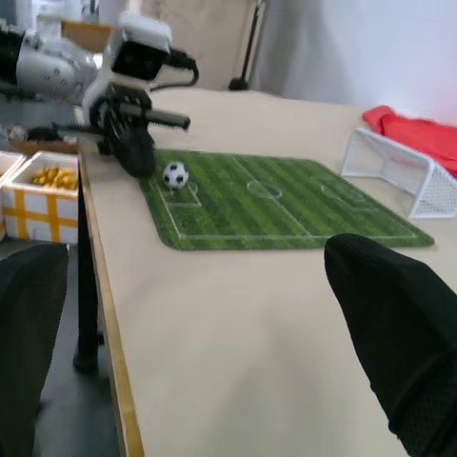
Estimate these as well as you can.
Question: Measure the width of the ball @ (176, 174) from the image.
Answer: 2.2cm

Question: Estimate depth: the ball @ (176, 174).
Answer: 31.8cm

